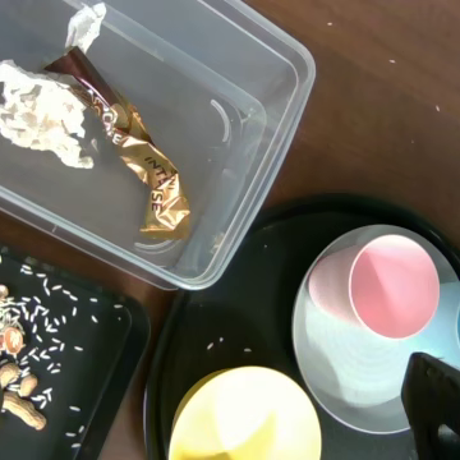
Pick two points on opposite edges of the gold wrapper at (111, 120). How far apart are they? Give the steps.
Real size: about 15.8 cm
Edge pixels: (70, 49), (180, 238)
Size in pixels = sqrt((180 - 70)^2 + (238 - 49)^2) = 219 px
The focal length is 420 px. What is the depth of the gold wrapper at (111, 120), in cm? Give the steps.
Depth = focal length * real size / size in pixels = 420 * 15.8 / 219 = 30.3 cm
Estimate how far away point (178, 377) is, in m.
0.341
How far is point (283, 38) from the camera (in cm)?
28.6
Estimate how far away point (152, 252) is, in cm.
34.4
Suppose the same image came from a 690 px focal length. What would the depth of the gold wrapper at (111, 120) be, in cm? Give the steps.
Depth = focal length * real size / size in pixels = 690 * 15.8 / 219 = 49.8 cm
